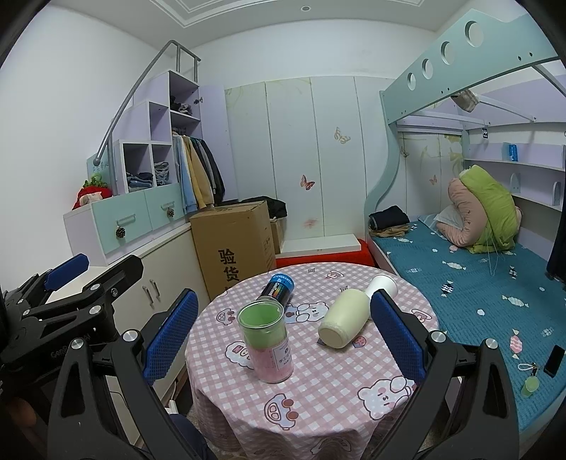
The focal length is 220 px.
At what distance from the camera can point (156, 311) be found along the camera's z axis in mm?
904

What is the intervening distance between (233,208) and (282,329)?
1139 millimetres

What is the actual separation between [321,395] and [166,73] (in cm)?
191.3

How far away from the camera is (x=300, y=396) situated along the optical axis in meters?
0.265

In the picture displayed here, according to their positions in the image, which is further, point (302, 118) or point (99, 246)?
point (302, 118)

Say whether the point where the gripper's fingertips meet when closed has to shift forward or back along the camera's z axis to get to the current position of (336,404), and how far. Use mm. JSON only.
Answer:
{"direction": "forward", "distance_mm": 110}

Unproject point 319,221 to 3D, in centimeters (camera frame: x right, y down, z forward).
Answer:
(32.6, -8.1, 192.9)

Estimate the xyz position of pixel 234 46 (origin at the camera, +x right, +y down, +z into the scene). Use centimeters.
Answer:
(-47.9, -180.2, 153.8)

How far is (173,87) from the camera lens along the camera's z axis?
140.9 centimetres

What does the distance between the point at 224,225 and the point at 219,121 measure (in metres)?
1.037

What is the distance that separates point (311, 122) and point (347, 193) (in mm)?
690

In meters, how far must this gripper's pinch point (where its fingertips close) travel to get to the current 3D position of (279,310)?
0.186

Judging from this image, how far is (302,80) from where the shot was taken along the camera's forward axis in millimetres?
1595

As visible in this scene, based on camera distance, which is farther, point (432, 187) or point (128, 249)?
point (432, 187)

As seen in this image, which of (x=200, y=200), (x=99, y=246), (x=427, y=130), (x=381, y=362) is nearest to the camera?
(x=381, y=362)

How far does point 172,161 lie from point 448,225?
207.2 centimetres

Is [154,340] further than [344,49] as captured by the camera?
No

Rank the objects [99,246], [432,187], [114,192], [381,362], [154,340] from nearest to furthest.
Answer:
[154,340] < [381,362] < [99,246] < [114,192] < [432,187]

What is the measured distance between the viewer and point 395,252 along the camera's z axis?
4.314 feet

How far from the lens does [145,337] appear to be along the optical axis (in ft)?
0.228

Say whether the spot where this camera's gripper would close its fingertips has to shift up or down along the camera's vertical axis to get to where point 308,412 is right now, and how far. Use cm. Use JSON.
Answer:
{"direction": "down", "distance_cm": 22.7}

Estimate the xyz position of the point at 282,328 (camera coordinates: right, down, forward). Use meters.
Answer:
(-0.001, 0.136, 0.284)

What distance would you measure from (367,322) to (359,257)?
1237mm

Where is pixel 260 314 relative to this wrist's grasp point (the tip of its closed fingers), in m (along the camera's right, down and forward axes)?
(-0.036, 0.092, 0.189)

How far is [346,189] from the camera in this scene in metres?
1.825

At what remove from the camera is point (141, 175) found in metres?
1.060

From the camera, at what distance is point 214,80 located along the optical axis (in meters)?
1.661
